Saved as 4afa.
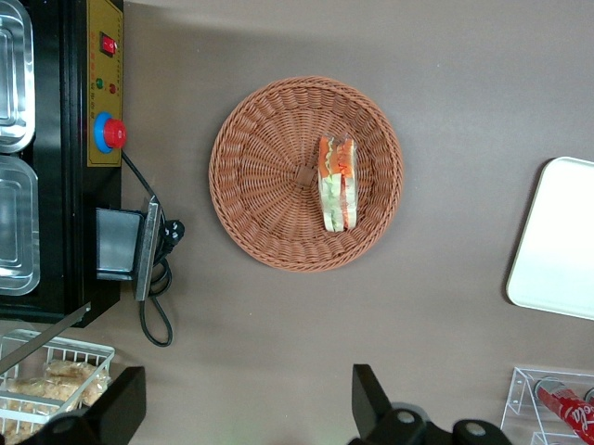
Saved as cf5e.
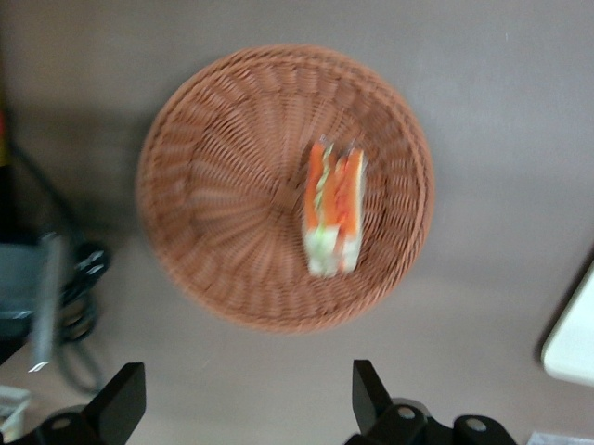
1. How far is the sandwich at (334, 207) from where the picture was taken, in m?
~0.323 metres
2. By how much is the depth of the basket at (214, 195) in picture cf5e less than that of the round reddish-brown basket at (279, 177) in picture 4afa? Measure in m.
0.187 metres
